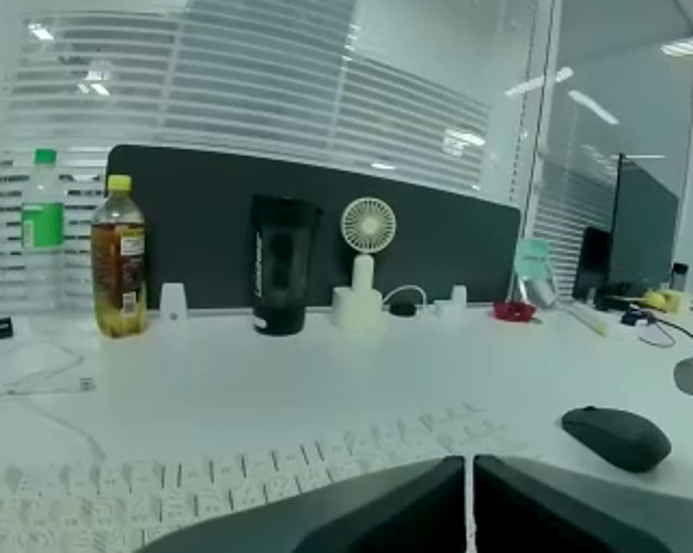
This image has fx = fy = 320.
Question: What's the camera's distance to the spot at pixel (691,191)?
[A] 29.1 centimeters
[B] 104.6 centimeters
[C] 68.3 centimeters
[D] 44.6 centimeters
Answer: [B]

Question: From the camera's point of view, is the mouse at (616,439) more than 8.2 centimeters away?
[A] No
[B] Yes
Answer: [B]

Question: Quick one: depth of the spot at pixel (204,81)?
[A] 33.7 centimeters
[B] 85.8 centimeters
[C] 53.8 centimeters
Answer: [C]

Question: distance camera the spot at pixel (247,413)
[A] 14.6 centimeters
[B] 29.3 centimeters
[C] 7.3 centimeters
[D] 3.6 centimeters
Answer: [B]

Question: Depth reading at the spot at pixel (437,346)?
[A] 26.1 centimeters
[B] 152.3 centimeters
[C] 84.7 centimeters
[D] 47.0 centimeters
Answer: [D]

Question: Less than 30 centimeters from the camera: is that where the spot at pixel (309,128) is?
[A] No
[B] Yes
Answer: [A]

